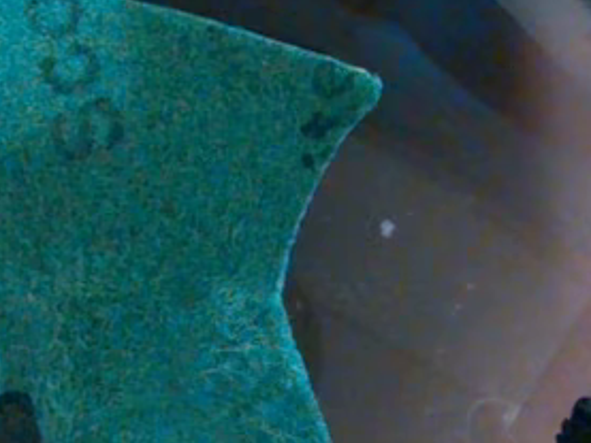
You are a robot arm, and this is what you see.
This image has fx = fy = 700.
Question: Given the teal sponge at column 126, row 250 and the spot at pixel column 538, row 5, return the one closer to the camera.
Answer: The teal sponge at column 126, row 250 is closest.

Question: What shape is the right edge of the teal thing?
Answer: It has a pointed corner at the top and curves inward below it.

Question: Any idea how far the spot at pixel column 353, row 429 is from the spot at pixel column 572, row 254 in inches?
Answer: Best guess: 2.8 inches.

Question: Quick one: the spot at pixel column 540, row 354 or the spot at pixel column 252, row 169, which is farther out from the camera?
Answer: The spot at pixel column 540, row 354 is the more distant one.

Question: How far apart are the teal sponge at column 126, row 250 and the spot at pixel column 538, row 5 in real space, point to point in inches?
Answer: That's roughly 4.7 inches.

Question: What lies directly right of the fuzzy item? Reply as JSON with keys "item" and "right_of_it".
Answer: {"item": "teal fuzzy material", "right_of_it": "smooth greyish surface"}

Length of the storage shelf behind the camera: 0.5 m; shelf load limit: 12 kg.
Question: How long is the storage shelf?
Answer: The storage shelf is 0.5 m long.

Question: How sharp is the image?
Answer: Rather soft and grainy

